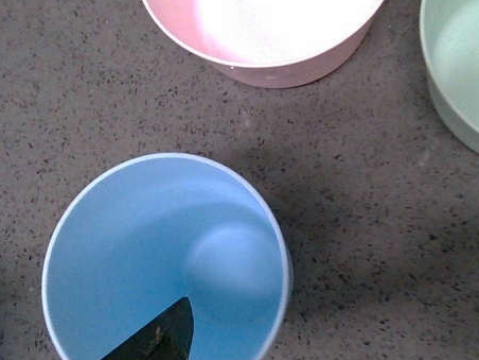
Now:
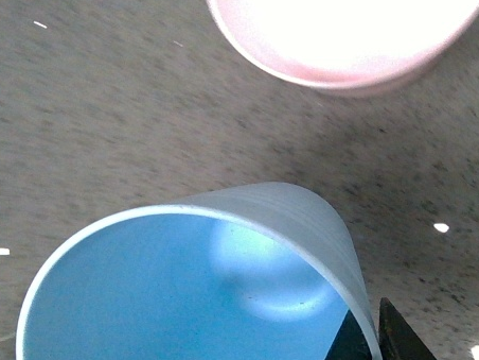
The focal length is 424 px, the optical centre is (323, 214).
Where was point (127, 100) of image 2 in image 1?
[46, 68]
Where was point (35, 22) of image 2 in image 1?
out of view
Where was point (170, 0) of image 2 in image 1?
out of view
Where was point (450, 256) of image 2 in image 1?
[341, 239]
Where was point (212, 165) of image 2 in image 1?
[125, 138]
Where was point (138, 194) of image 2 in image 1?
[45, 160]
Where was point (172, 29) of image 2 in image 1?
[101, 7]
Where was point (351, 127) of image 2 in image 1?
[262, 116]
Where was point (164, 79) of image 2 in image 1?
[88, 52]
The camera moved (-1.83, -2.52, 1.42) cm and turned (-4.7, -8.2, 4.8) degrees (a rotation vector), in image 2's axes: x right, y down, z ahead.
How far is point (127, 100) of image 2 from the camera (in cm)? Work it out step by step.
In image 1: (46, 68)
Lens distortion: small
Corrected for the turn = (46, 68) rotated by (4.7, 8.2, -4.8) degrees = (108, 62)
Parallax in y = 62 - 100 = -38 px
Pixels from centre = 62 - 214 = -152 px
Depth = (focal length * move down - pixels from centre * move ahead) / parallax = (424 * (-2.52) - (-152) * 1.42) / (-38) = (-1068.48 - (-215.84)) / (-38) = -852.64 / (-38) = 22.4 cm
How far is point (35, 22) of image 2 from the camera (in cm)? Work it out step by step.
In image 1: out of view, so can't triangulate
Depth by eye ≈ 23.9 cm
